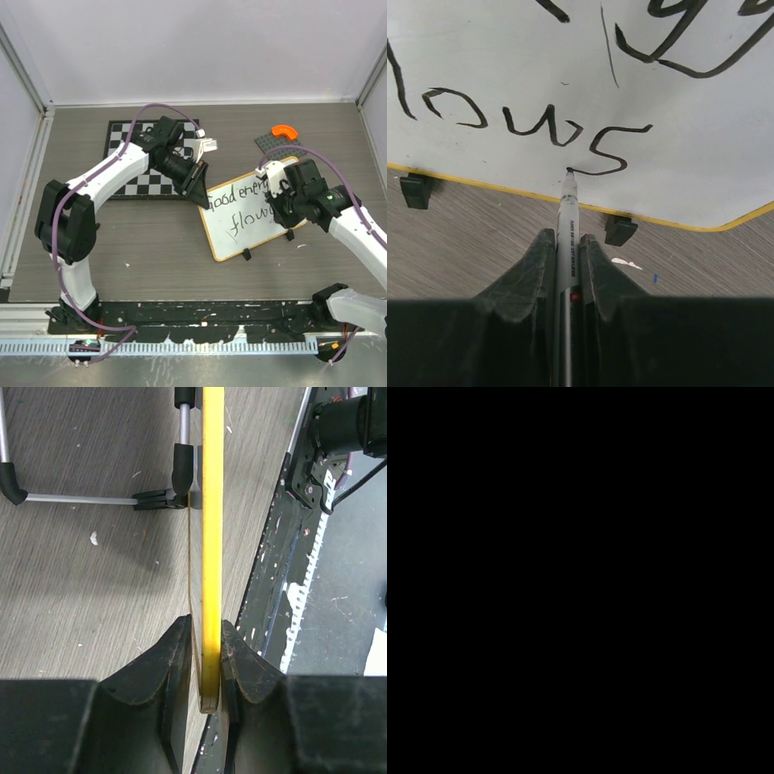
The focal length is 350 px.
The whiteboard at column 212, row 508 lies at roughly 3.9 inches from the camera.
